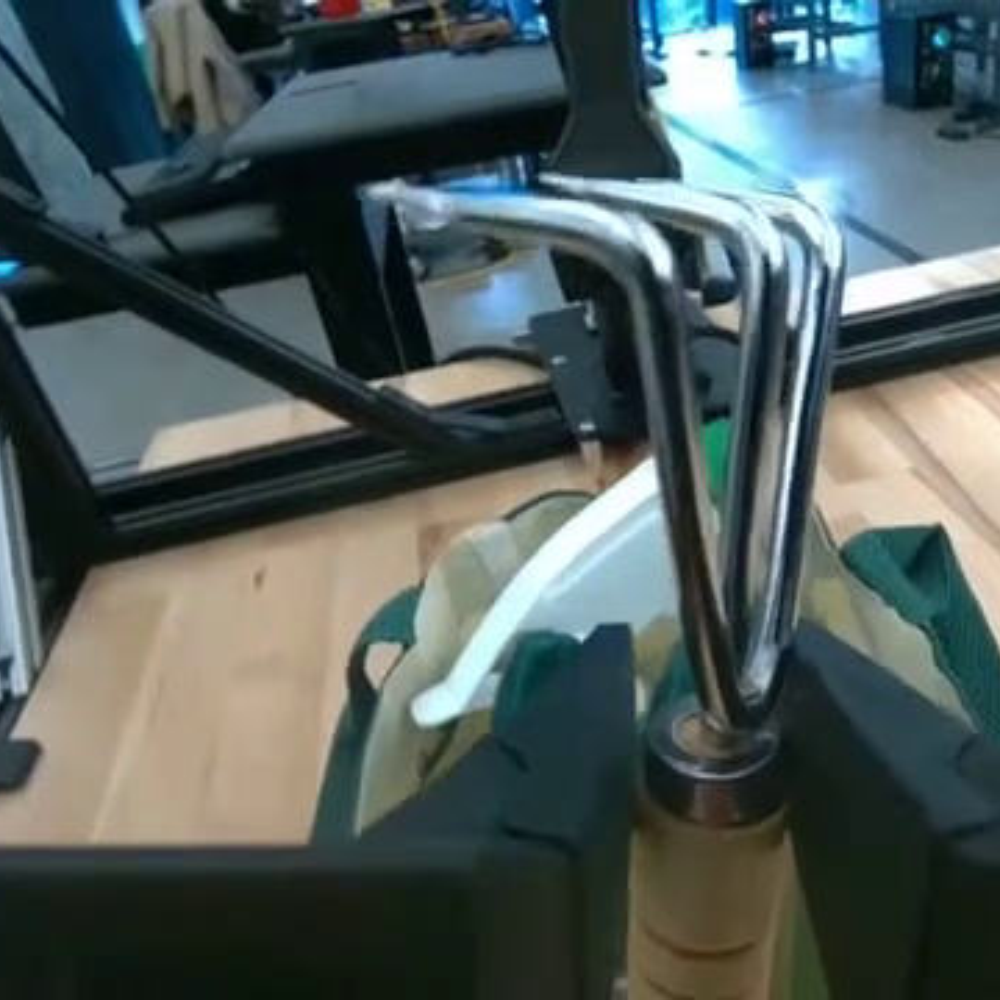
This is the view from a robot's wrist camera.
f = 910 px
Operator: The mini rake at x=676, y=418 gets reached by a sideways scan starting at the image centre if the scan goes which way, right or left?
[A] right
[B] left
Robot: A
Operator: If the photo were a map with north at the top, would the mini rake at x=676, y=418 be south of the metal collar at x=712, y=793?
[A] no
[B] yes
Robot: A
